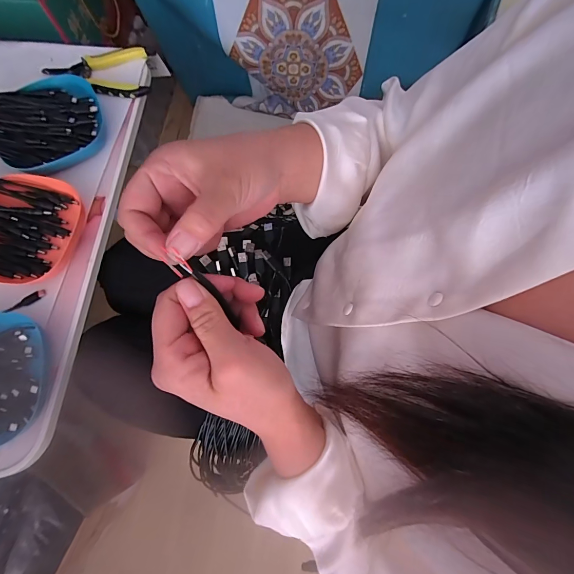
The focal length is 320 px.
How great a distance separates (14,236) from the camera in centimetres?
39.7

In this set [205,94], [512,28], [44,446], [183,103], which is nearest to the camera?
[512,28]

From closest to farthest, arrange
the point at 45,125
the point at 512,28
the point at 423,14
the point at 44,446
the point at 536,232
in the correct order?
the point at 536,232, the point at 512,28, the point at 44,446, the point at 45,125, the point at 423,14

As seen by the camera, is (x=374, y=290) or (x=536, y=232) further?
(x=374, y=290)

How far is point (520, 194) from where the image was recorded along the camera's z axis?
17.0 centimetres

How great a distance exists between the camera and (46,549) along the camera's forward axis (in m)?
0.550

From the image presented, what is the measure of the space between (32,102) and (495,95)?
1.765 ft

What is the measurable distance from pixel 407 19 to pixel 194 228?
2.379 ft

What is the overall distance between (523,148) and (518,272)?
0.072 meters

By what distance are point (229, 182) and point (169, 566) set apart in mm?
867

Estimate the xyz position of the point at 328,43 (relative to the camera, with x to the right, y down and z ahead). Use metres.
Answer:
(0.090, -0.523, 0.696)

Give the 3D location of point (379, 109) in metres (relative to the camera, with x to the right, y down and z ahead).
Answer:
(0.089, -0.171, 0.313)

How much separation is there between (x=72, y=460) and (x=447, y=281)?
0.776 meters

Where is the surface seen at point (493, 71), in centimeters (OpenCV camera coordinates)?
(12.9, -13.4, 20.2)

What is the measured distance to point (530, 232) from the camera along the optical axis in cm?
16.9

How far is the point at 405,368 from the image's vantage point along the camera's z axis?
0.212 m

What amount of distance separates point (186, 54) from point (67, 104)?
0.491 metres

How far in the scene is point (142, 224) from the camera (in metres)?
0.197

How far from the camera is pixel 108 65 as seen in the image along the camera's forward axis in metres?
0.486

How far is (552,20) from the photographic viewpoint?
6.90 inches

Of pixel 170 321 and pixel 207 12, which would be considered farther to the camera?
pixel 207 12

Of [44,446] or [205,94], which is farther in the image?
[205,94]

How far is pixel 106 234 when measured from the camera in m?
0.427
